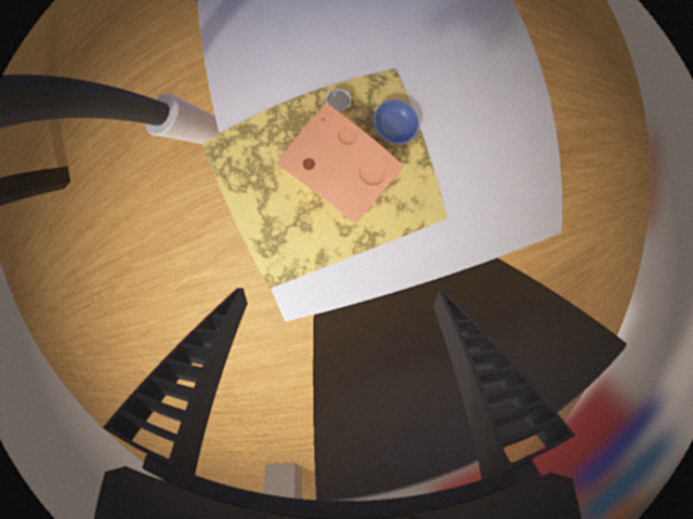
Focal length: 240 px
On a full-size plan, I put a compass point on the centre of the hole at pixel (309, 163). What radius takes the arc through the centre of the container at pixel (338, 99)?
~13 centimeters
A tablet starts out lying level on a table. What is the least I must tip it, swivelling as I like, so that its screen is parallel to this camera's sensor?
~21°
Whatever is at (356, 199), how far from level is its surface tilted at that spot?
~0°
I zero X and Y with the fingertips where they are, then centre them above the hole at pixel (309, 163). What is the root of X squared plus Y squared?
~8 centimeters
